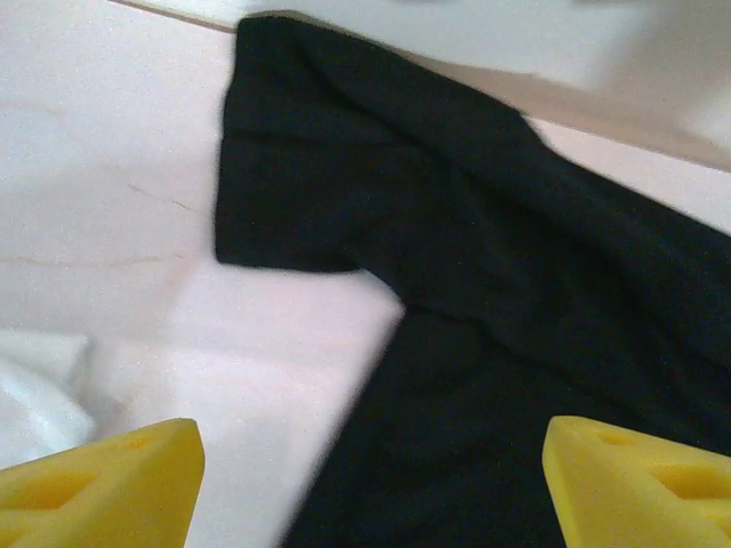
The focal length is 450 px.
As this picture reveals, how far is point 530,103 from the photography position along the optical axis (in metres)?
0.313

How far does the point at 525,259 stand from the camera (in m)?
0.262

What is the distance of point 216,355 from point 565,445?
0.169 meters

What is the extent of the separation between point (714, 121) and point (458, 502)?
12.37 inches

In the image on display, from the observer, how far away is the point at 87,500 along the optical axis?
0.201 feet

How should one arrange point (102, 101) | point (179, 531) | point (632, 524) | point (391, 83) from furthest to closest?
point (391, 83)
point (102, 101)
point (179, 531)
point (632, 524)

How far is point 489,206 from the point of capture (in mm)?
269

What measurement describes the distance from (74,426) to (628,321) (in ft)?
0.920

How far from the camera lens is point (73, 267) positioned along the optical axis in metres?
0.213

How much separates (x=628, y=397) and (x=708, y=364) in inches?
2.33

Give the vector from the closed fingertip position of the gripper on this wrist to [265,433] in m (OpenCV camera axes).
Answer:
(-0.048, 0.039, 0.114)

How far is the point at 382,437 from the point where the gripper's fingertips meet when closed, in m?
0.127

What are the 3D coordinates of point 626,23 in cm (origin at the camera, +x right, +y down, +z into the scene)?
(14.9, -14.3, 25.4)

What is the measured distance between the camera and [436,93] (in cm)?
28.0

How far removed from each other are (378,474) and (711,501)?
0.538 feet

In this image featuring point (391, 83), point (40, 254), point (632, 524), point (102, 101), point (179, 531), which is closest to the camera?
point (632, 524)

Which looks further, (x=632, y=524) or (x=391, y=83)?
(x=391, y=83)

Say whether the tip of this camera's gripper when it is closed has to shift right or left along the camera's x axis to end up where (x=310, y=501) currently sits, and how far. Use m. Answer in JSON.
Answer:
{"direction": "left", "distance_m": 0.026}

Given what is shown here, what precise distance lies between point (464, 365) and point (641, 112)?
23.0 cm

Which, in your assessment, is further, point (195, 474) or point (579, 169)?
point (579, 169)

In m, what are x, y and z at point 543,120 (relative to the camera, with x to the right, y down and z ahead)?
(0.124, -0.107, 0.312)

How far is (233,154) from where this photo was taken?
0.249 metres

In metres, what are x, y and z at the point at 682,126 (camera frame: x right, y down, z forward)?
(0.229, -0.107, 0.322)

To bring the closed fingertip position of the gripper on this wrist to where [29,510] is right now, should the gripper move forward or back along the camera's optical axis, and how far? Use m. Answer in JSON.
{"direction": "back", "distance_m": 0.034}

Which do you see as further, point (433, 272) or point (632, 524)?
point (433, 272)

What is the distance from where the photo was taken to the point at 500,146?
27.4 cm

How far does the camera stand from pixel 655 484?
0.064 m
